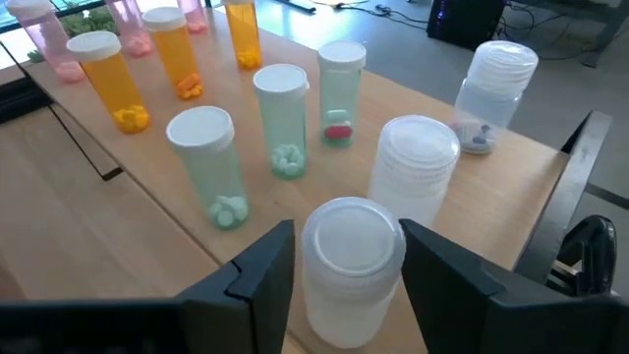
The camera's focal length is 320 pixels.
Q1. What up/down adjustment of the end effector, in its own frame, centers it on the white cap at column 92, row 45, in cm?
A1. 6.3 cm up

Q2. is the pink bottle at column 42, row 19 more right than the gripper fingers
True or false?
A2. False

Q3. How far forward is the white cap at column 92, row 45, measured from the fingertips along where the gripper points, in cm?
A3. About 9.7 cm

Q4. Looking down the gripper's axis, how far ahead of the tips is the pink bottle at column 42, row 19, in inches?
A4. About 6.6 in

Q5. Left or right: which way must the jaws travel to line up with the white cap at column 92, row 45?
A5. Left

